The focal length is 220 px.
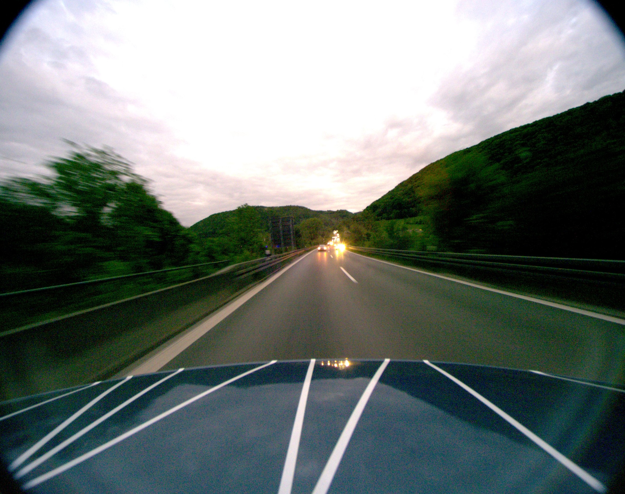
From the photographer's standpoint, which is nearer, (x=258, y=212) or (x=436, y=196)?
(x=436, y=196)

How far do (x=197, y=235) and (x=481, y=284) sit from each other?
86.4 ft

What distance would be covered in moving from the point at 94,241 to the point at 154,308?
67.9 feet

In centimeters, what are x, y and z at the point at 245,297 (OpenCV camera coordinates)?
(-231, 163, 746)

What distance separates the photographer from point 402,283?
939cm

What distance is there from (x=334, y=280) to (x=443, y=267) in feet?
17.4

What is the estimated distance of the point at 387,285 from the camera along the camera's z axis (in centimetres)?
912

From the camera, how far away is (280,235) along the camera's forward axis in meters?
41.1

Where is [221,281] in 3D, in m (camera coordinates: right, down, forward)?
(-2.67, 0.93, 6.38)

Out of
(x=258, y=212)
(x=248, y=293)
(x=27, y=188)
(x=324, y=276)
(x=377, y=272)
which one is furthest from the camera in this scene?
(x=258, y=212)

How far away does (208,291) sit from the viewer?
564 centimetres

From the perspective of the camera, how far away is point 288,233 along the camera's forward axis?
41.1 meters

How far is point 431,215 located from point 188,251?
23789mm

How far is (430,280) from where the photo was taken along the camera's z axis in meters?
9.98

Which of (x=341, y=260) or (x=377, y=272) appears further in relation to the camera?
(x=341, y=260)

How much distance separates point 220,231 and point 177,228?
1378cm

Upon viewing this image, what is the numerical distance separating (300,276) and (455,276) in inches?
297

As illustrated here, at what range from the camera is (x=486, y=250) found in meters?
10.6

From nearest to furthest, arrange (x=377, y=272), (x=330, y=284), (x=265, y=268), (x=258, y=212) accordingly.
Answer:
1. (x=330, y=284)
2. (x=265, y=268)
3. (x=377, y=272)
4. (x=258, y=212)

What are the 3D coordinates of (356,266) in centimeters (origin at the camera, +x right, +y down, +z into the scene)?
(335, 137, 1734)

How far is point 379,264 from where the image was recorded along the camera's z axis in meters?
18.8

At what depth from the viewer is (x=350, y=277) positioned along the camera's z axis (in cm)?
1179

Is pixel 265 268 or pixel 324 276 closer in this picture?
pixel 265 268
